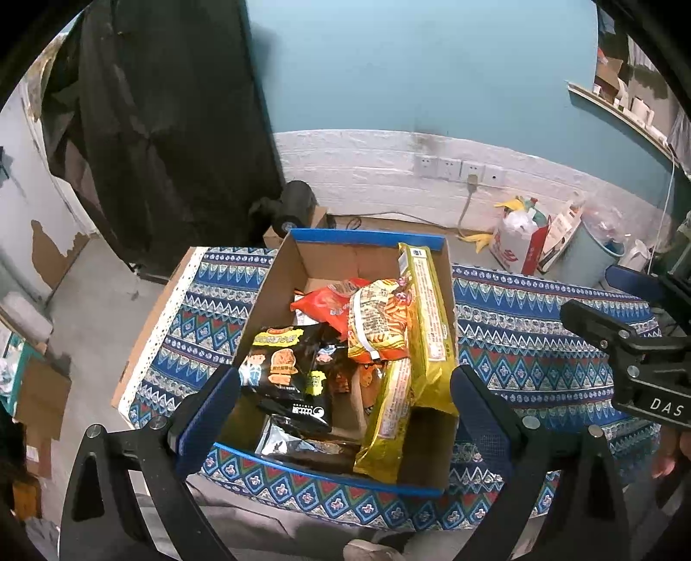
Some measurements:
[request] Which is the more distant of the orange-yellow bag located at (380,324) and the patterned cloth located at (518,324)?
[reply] The patterned cloth sits farther back.
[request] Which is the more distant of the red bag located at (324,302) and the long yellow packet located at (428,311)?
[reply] The red bag sits farther back.
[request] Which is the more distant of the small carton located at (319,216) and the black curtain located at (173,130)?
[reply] The small carton sits farther back.
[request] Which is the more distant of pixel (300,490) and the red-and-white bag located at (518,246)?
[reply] The red-and-white bag located at (518,246) sits farther back.
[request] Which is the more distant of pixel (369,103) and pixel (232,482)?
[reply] Pixel (369,103) sits farther back.
